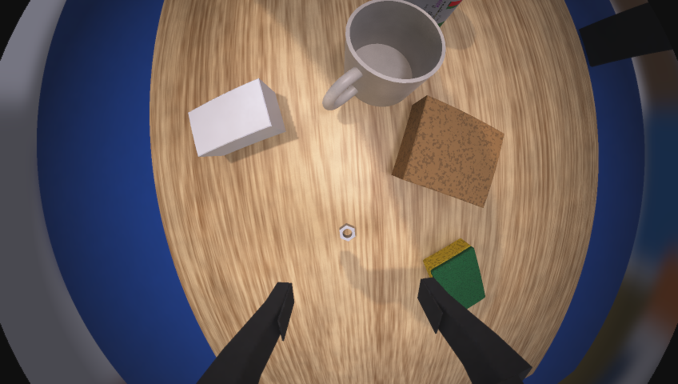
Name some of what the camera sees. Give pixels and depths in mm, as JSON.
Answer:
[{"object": "nut", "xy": [350, 235], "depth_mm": 243}, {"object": "mug", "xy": [388, 51], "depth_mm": 210}, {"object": "sponge", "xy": [457, 272], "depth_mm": 221}, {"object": "box", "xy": [448, 151], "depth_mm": 186}]

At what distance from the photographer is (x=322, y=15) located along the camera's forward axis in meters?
0.206

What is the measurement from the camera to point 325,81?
22.1 cm

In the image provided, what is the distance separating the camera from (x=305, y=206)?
0.243 meters

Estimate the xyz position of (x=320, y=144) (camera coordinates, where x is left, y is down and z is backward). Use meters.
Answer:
(0.020, -0.050, -0.232)

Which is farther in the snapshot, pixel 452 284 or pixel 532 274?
pixel 532 274

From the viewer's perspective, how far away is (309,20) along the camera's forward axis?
20.7cm

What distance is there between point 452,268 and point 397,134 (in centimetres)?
16.0

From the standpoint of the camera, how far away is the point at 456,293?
22.6 centimetres

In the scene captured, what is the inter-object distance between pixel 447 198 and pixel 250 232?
0.232m

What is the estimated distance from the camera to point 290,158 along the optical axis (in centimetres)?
23.5

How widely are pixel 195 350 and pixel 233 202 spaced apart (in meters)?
2.060

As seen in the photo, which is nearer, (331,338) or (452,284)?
(452,284)

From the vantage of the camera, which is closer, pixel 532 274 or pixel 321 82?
pixel 321 82

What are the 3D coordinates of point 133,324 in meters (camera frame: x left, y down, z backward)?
(2.102, 1.356, -1.338)

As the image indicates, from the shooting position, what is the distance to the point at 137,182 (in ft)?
3.590

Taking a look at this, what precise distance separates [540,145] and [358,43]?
11.05 inches

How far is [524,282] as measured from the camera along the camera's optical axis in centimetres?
26.3
